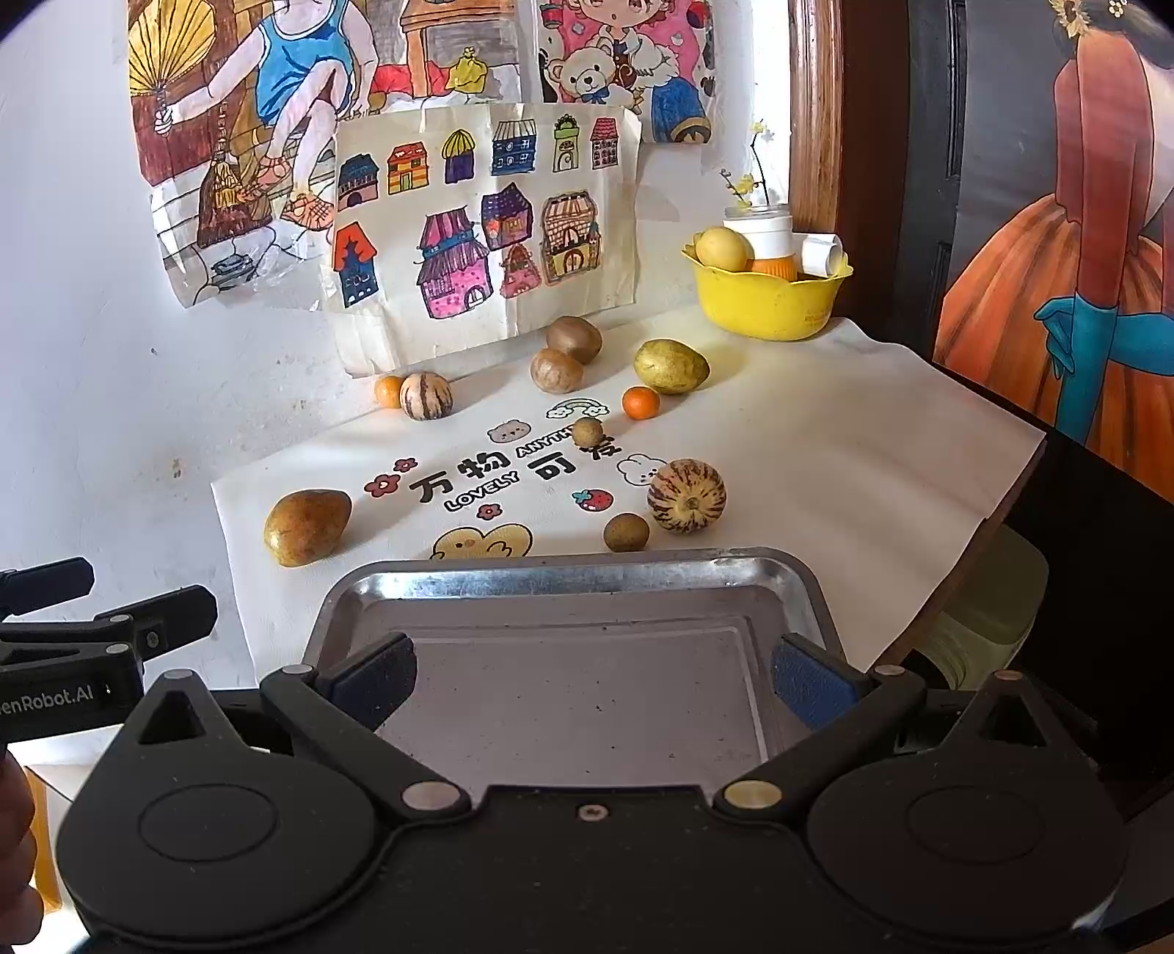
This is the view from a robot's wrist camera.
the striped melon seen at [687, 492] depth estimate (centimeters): 36.0
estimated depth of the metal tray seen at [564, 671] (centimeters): 29.8
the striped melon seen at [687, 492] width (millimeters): 51
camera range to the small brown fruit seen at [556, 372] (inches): 20.6
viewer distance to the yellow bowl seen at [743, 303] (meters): 0.582
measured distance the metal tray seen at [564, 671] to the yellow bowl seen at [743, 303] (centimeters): 47.0
